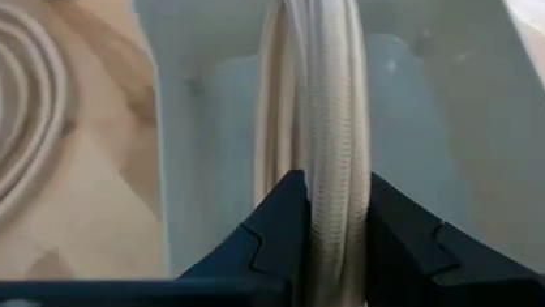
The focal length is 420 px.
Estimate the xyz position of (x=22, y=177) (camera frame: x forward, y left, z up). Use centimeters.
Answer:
(22.9, 13.0, -1.2)

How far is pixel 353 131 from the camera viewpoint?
0.087 m

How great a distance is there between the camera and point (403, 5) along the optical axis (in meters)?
0.205

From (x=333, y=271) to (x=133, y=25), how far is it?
21.8 cm

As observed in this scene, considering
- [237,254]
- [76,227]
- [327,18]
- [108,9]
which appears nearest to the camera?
[237,254]

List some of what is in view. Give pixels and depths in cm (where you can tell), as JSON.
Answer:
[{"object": "tray", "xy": [454, 149], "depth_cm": 20.2}, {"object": "beige coiled USB cable", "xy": [318, 84]}]

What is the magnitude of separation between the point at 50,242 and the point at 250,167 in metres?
0.104

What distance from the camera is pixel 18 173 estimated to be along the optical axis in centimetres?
23.0

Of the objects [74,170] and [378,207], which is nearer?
[378,207]

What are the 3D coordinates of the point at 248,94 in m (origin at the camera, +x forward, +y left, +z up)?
(0.226, 0.012, 0.032)

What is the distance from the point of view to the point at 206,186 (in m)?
0.211

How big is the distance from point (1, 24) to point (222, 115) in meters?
0.155

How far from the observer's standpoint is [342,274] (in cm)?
8.7

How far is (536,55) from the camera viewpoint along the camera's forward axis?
0.726ft

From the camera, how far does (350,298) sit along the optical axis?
3.47 inches

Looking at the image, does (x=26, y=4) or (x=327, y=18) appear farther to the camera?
(x=26, y=4)

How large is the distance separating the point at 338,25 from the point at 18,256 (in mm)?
202

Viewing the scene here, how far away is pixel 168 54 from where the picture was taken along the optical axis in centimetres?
18.8
